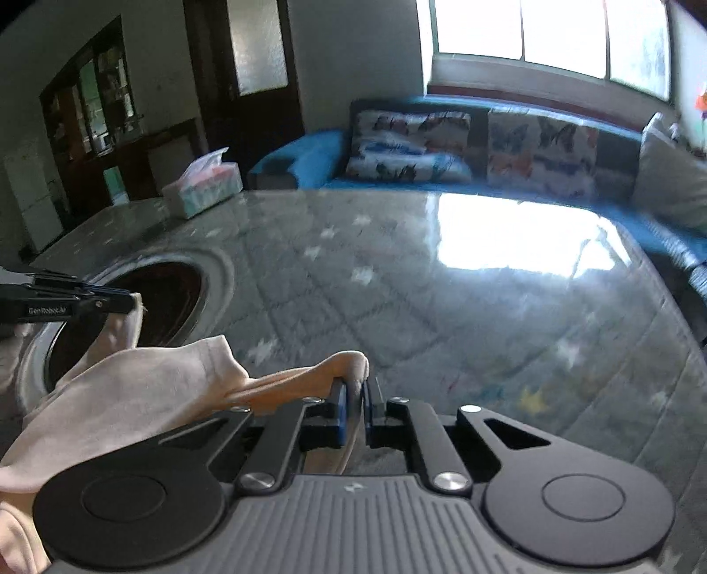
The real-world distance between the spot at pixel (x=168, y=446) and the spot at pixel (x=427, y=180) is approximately 145.4 centimetres.
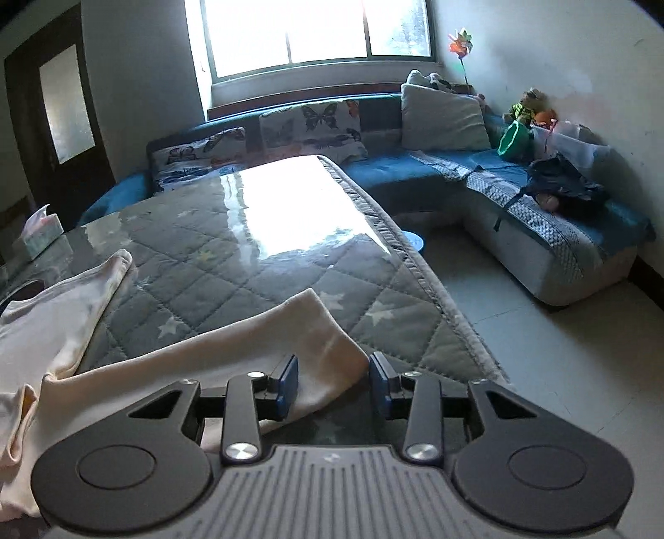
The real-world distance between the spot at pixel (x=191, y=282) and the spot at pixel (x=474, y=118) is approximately 202.2 centimetres.
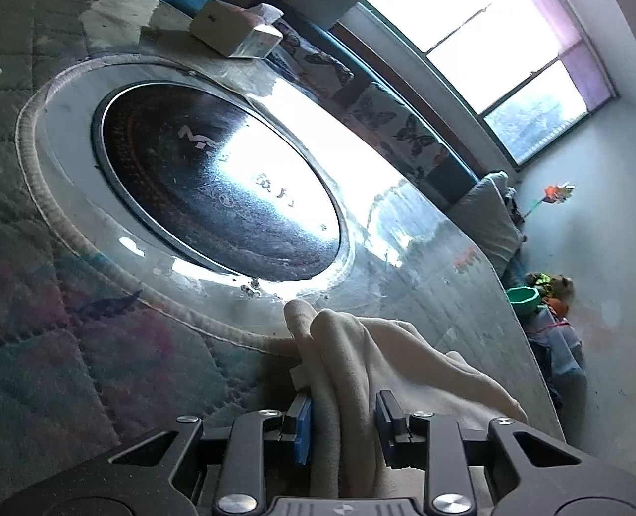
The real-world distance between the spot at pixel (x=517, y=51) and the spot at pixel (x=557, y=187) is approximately 113.3 centimetres.
